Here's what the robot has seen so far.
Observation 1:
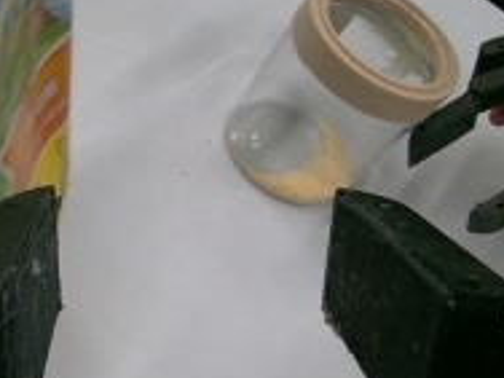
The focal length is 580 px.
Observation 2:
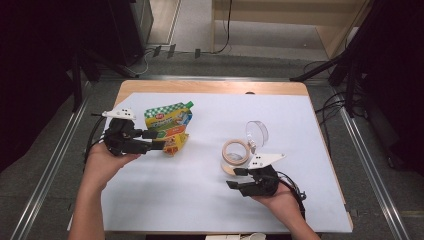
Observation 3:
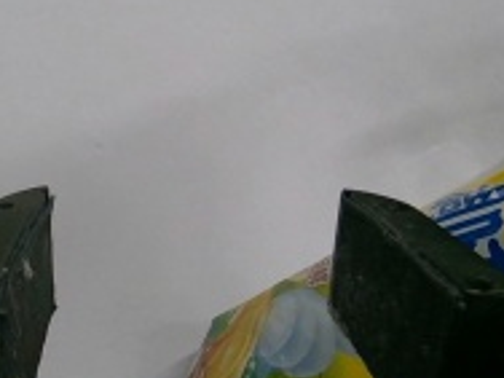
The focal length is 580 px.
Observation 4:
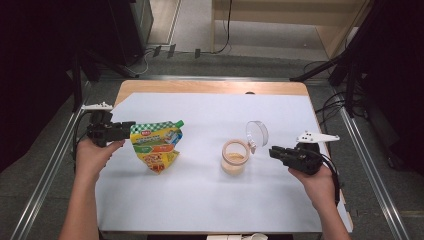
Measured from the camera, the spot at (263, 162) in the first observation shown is 0.319 m away.
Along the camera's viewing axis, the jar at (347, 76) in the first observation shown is 0.267 m out.
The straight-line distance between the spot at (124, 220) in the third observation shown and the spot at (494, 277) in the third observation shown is 0.185 m.
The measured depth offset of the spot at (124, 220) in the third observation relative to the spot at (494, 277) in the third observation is 0.164 m.
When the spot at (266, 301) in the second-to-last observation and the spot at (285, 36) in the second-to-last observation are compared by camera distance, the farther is the spot at (285, 36) in the second-to-last observation.
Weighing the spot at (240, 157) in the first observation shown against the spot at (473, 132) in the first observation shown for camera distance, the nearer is the spot at (240, 157) in the first observation shown.
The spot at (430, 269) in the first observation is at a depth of 0.081 m.
